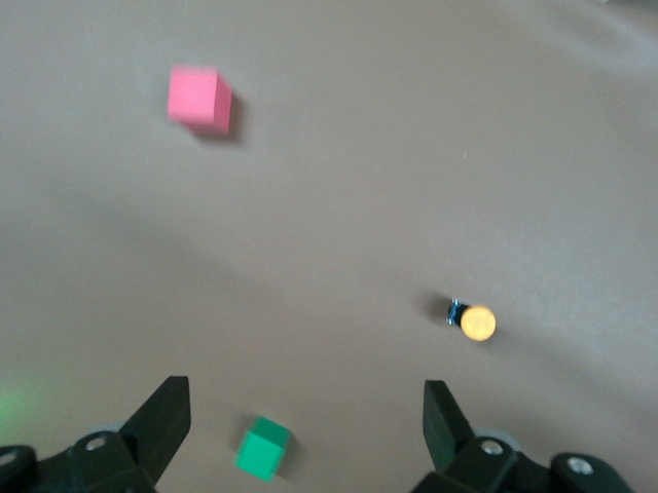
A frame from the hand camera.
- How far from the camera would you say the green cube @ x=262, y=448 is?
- about 498mm
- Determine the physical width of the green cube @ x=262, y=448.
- about 54mm
